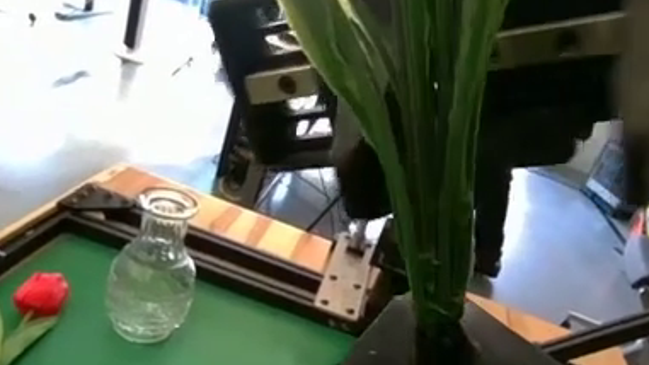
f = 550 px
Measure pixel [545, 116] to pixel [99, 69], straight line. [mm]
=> 3651 mm
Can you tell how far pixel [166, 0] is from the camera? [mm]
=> 4073 mm
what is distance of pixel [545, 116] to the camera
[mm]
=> 153 mm
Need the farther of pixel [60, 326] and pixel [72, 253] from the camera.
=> pixel [72, 253]
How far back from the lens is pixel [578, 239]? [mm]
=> 3471 mm
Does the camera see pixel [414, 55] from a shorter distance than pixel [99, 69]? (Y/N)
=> Y
